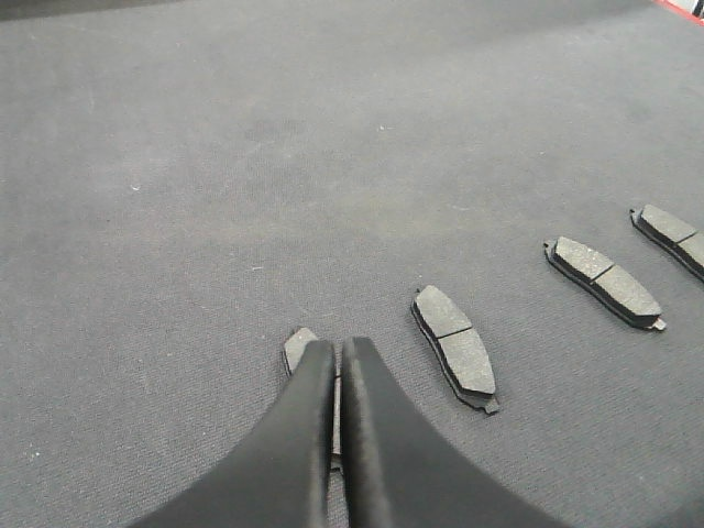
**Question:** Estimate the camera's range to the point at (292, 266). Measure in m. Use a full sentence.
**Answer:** The z-distance from the camera to the point at (292, 266) is 0.472 meters.

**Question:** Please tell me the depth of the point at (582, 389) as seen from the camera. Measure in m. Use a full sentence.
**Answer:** The camera sees the point at (582, 389) at a depth of 0.401 meters.

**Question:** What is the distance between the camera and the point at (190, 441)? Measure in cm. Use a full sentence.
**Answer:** Relative to the camera, the point at (190, 441) sits at a depth of 36.3 centimeters.

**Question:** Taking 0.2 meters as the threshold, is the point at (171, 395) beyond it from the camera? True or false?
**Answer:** true

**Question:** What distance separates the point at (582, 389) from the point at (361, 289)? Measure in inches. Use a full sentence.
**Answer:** The vector from the point at (582, 389) to the point at (361, 289) has a length of 7.2 inches.

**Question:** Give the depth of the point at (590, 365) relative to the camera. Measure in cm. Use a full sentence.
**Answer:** From the lens, the point at (590, 365) is about 41.6 centimeters away.

